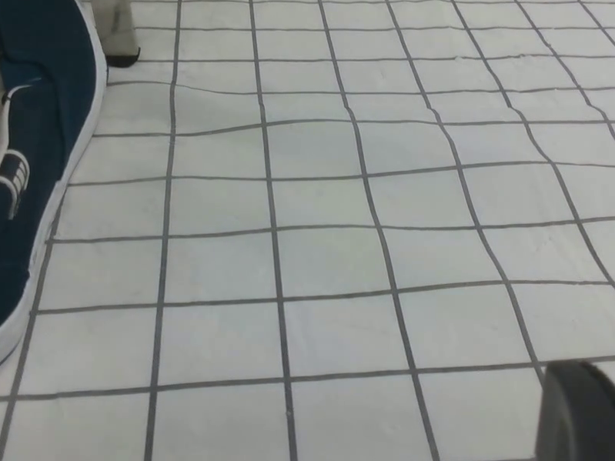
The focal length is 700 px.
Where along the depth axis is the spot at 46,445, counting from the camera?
Looks like 21.7 centimetres.
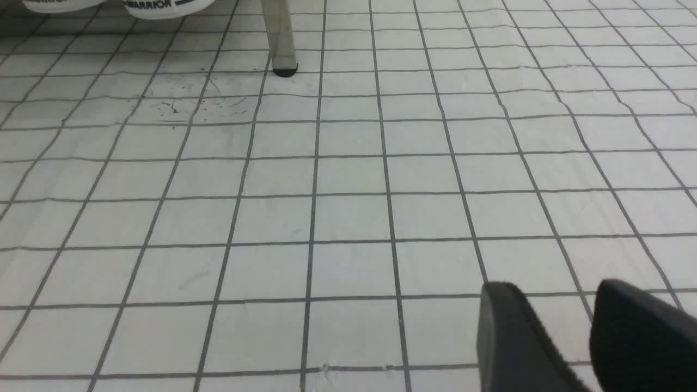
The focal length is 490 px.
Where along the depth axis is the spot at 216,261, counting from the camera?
Looks like 25.6 centimetres.
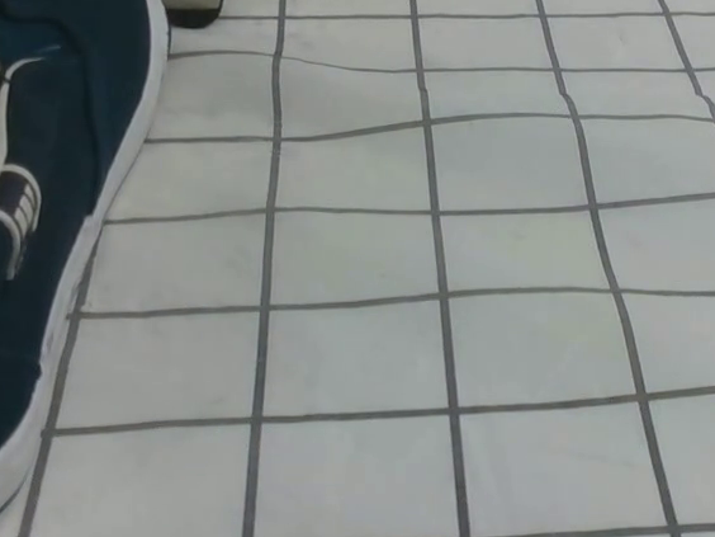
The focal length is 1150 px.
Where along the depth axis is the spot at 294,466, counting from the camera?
Looks like 25.2 centimetres.
